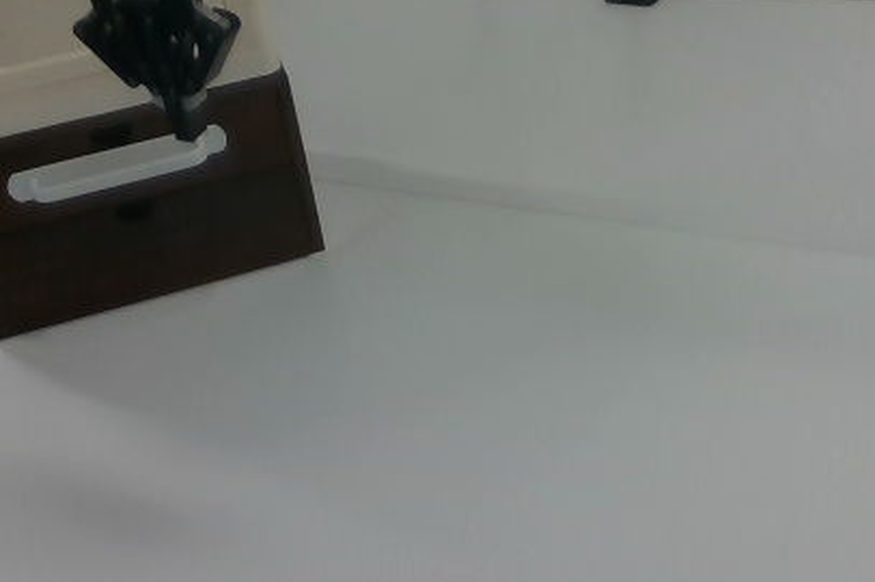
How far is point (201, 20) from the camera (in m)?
0.88
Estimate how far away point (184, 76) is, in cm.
91.5
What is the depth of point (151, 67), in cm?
91.5
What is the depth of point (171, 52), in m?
0.90
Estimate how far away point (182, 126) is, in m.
0.94
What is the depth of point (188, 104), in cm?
93.0
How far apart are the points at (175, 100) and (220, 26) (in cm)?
8.0
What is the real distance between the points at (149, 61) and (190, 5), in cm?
6.1
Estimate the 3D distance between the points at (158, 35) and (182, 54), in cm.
2.6
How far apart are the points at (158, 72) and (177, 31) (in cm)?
4.4
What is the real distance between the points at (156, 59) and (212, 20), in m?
0.06
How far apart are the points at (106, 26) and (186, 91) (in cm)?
7.2
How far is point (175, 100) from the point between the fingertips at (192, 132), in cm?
3.5
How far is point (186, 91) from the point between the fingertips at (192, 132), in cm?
4.1
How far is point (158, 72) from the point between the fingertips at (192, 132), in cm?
5.6
